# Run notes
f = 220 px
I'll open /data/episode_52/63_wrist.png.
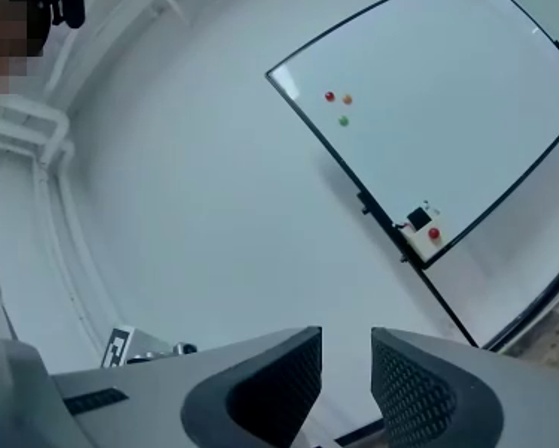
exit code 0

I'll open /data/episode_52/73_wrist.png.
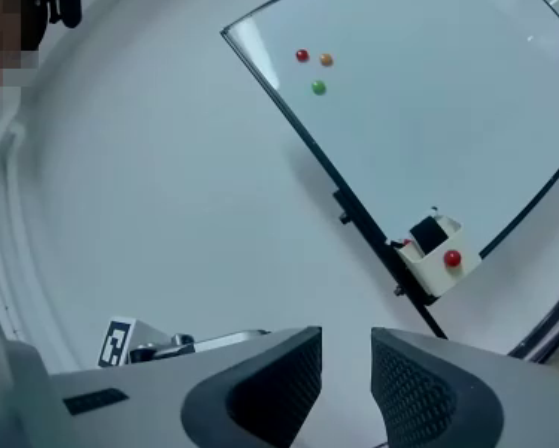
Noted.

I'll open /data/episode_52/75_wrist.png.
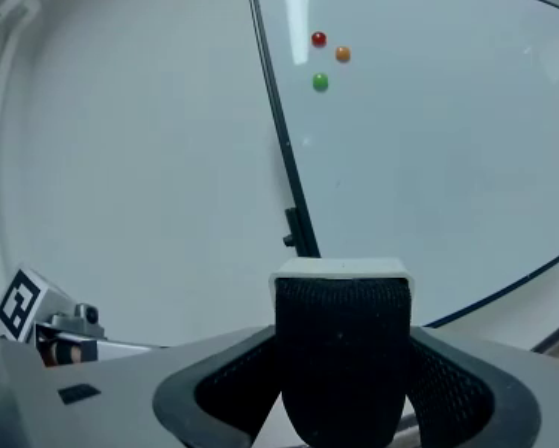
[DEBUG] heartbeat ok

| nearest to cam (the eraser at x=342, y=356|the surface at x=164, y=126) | The eraser at x=342, y=356. |
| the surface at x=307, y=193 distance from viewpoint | 405 mm. |
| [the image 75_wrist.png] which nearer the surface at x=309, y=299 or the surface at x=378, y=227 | The surface at x=309, y=299. |
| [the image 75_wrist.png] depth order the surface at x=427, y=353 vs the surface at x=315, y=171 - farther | The surface at x=315, y=171. |
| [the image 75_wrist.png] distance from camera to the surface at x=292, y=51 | 392 mm. |
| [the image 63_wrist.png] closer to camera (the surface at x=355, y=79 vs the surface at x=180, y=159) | The surface at x=355, y=79. |
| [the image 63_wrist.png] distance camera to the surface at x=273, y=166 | 1150 mm. |
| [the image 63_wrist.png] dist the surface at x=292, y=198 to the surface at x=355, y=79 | 616 mm. |
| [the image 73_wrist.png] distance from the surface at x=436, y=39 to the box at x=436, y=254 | 570 mm. |
